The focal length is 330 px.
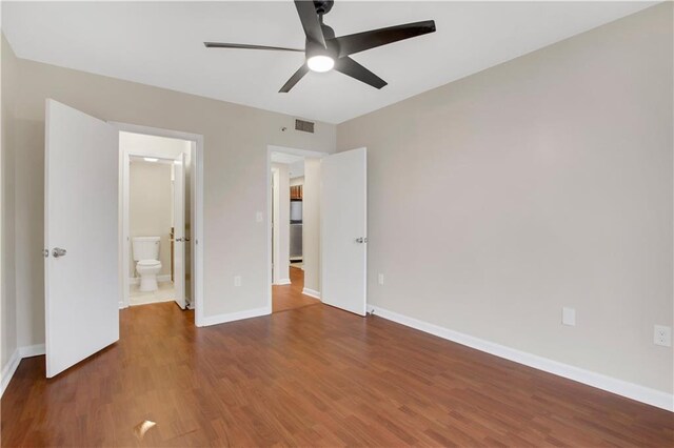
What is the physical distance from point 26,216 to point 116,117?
1106 mm

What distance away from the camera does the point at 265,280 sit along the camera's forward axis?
13.2ft

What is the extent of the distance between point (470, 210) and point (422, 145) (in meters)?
0.89

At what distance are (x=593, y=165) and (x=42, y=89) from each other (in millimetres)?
4320

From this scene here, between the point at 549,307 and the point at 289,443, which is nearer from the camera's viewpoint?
the point at 289,443

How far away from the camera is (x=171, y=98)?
3371 mm

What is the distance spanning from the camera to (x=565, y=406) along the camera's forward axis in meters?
2.07

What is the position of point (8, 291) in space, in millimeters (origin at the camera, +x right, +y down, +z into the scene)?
(-2481, 514, 2523)

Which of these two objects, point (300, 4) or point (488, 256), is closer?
point (300, 4)

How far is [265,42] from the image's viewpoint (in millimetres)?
2480

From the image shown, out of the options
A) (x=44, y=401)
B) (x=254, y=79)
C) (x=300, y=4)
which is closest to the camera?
(x=300, y=4)

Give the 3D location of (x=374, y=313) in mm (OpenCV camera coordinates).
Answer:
(454, 1093, 4051)

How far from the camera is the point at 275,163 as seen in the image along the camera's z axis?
5855 mm

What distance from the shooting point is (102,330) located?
2.87 m

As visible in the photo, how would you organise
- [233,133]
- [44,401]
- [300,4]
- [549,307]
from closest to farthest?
1. [300,4]
2. [44,401]
3. [549,307]
4. [233,133]

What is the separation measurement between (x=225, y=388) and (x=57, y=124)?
88.5 inches

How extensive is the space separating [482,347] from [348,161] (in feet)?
8.29

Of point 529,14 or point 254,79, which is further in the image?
point 254,79

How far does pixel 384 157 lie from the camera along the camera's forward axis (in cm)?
394

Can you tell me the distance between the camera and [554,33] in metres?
2.35

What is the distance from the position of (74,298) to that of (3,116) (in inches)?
54.9

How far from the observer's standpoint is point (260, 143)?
3973mm

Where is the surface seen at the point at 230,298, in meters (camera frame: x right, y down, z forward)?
(-1.21, 0.84, 3.77)
